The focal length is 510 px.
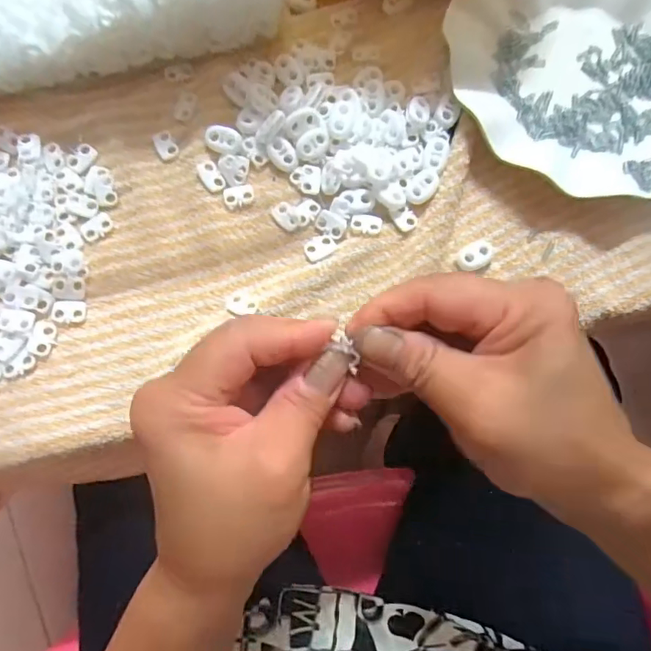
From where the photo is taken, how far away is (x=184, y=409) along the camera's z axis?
6.92 inches

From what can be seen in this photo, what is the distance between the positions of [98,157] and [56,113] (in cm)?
3.9

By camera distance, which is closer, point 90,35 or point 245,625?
point 90,35

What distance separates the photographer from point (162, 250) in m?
0.301

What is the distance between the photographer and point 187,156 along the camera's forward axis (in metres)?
0.314

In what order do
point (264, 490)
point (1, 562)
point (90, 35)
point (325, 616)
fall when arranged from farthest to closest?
point (1, 562) → point (325, 616) → point (90, 35) → point (264, 490)

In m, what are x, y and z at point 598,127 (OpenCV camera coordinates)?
(0.172, -0.125, 0.326)

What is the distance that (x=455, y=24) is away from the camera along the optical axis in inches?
12.47

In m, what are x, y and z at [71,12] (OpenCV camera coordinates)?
(-0.136, -0.168, 0.273)

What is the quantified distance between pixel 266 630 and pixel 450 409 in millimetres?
213

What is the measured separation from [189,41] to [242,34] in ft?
0.104

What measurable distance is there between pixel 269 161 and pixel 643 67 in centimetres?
25.2

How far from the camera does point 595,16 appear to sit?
34.6 centimetres

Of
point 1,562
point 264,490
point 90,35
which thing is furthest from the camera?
point 1,562

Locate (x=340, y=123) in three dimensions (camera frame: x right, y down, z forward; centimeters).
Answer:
(0.9, -12.1, 30.7)

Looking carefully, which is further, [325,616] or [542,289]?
[325,616]

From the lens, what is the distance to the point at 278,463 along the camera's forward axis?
0.173 metres

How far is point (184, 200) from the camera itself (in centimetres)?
30.6

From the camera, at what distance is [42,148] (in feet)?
1.012

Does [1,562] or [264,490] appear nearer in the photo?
[264,490]

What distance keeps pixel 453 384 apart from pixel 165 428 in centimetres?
10.2

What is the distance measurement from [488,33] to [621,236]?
15.4cm

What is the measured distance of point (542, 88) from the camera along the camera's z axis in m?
0.332
